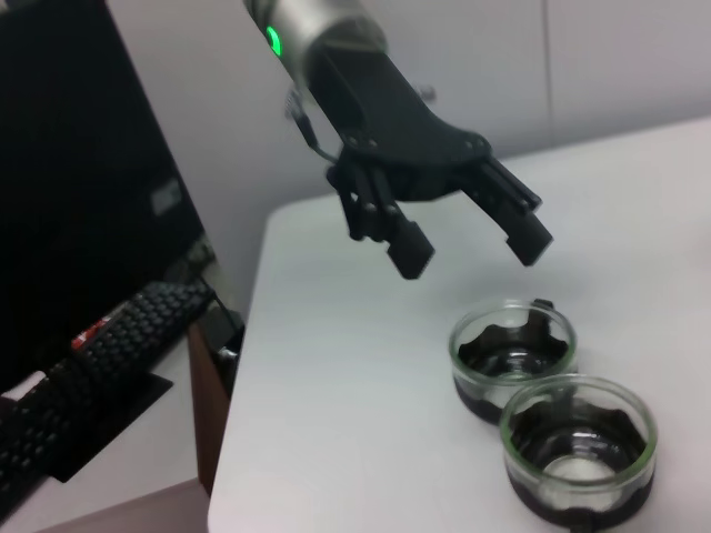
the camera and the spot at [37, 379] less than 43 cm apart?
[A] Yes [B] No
[B] No
